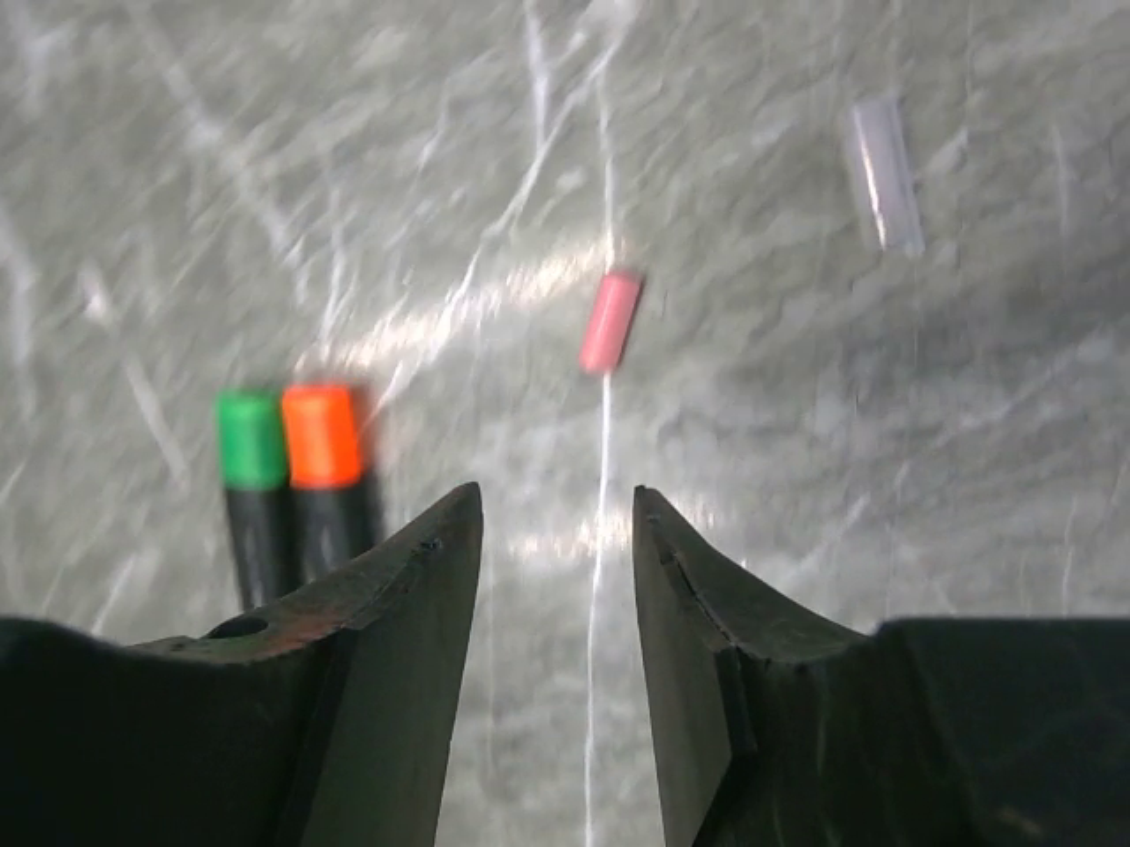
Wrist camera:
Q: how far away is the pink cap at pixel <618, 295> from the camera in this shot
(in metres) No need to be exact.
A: 0.21
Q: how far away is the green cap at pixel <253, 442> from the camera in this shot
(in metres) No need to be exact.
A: 0.25
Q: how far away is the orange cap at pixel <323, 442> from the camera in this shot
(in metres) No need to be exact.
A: 0.24
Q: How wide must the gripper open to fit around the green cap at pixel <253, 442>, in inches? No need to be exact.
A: 1
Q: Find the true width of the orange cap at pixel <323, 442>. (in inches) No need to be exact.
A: 1
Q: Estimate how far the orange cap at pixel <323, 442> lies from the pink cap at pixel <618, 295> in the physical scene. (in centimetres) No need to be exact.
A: 12
